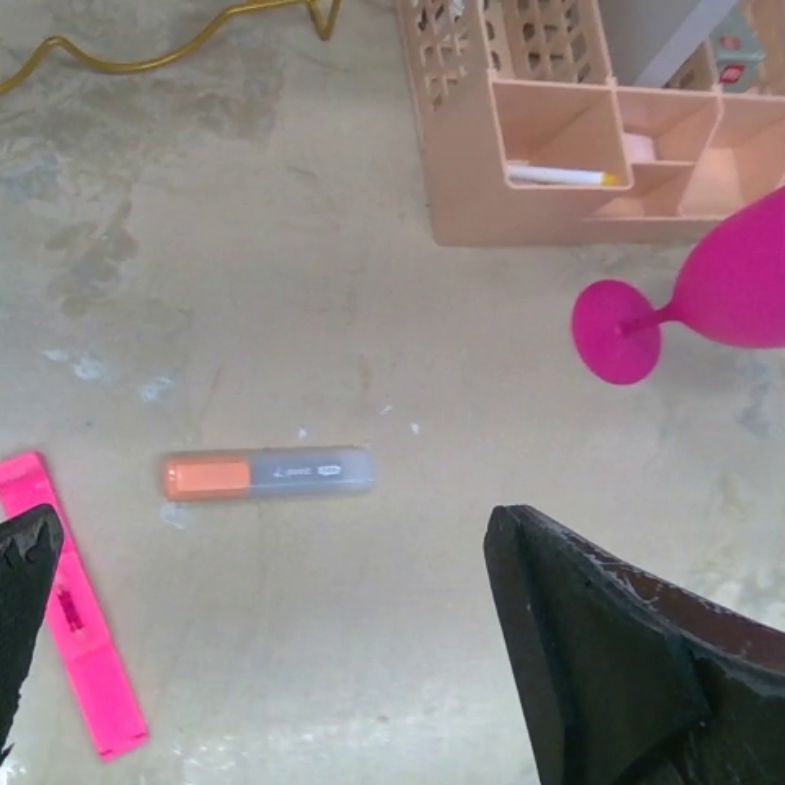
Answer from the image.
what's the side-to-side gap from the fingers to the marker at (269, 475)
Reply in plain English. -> The off-center distance of the marker at (269, 475) from the gripper centerline is 0.9 inches left.
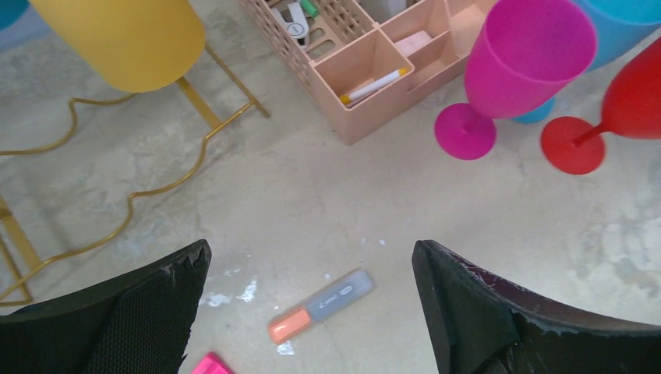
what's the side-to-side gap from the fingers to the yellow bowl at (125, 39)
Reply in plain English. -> The off-center distance of the yellow bowl at (125, 39) from the gripper centerline is 4.6 inches left.
